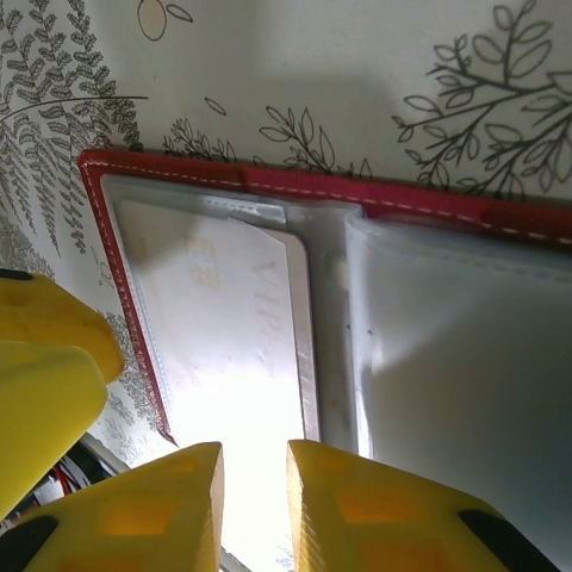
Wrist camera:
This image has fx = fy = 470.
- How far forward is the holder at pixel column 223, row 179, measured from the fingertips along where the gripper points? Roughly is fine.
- ~2 cm
